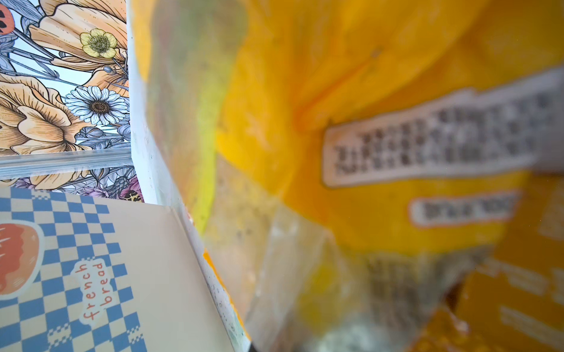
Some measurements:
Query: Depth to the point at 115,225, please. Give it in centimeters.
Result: about 21.1 cm
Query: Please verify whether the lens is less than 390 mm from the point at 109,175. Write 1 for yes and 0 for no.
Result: 0
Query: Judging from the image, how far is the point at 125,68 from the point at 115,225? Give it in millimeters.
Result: about 427 mm
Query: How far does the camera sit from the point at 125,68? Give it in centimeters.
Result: about 47.3 cm
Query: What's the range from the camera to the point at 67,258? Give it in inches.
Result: about 6.5 in
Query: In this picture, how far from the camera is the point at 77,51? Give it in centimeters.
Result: about 40.6 cm
